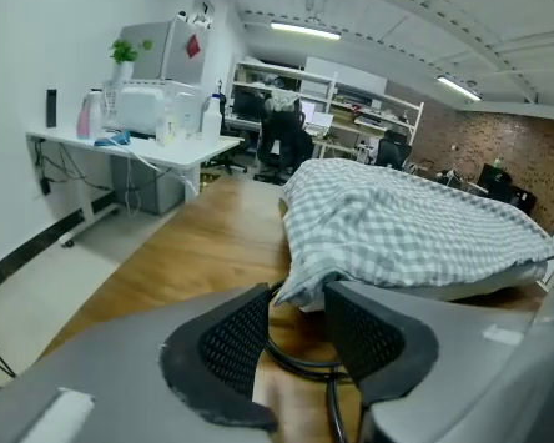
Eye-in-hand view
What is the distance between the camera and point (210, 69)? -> 183.6 centimetres.
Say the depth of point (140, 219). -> 138.0 centimetres.
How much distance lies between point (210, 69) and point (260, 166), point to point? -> 155.4 centimetres.
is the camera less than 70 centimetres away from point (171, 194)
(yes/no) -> No.
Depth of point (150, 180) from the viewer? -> 130.6 centimetres.
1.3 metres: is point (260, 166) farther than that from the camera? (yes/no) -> Yes.
